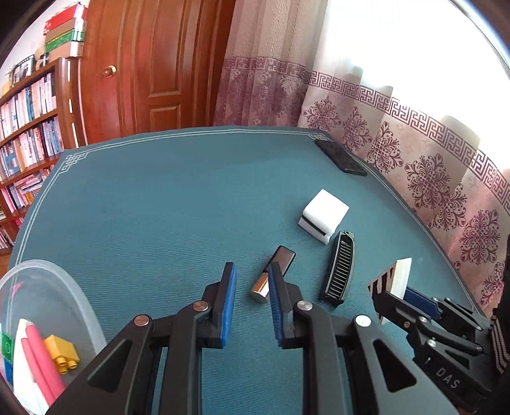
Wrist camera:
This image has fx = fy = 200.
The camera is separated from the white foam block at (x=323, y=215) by 22 centimetres.
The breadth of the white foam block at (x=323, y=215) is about 5 centimetres.
